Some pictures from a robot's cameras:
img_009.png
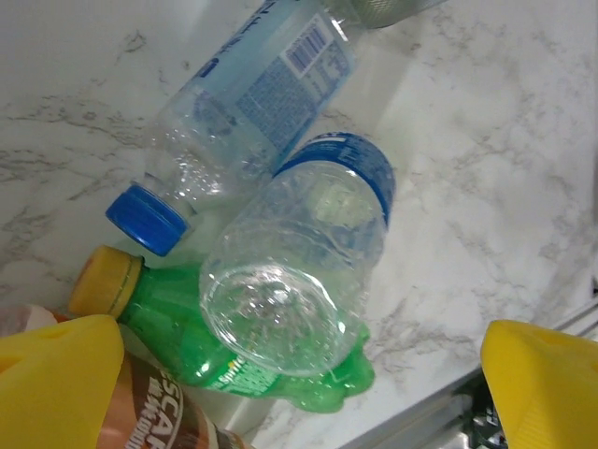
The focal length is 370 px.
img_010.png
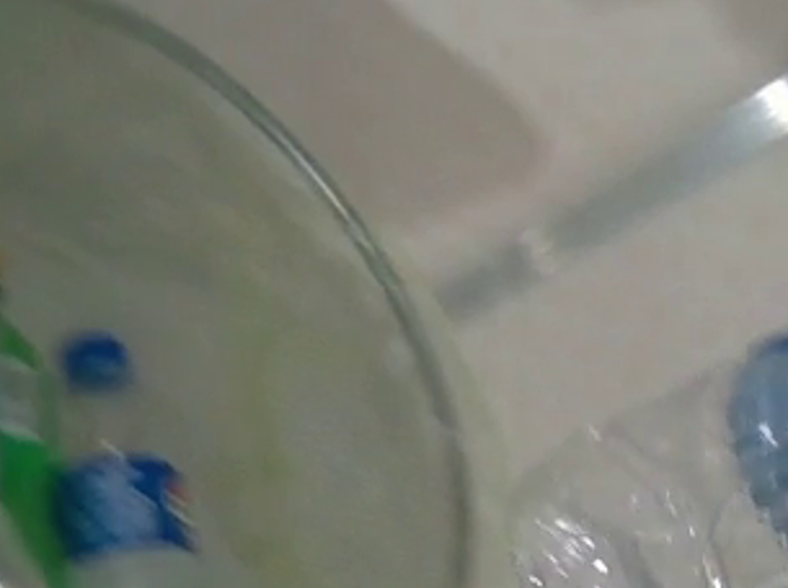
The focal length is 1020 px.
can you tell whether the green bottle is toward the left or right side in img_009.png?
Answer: Left
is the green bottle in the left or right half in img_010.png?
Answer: Left
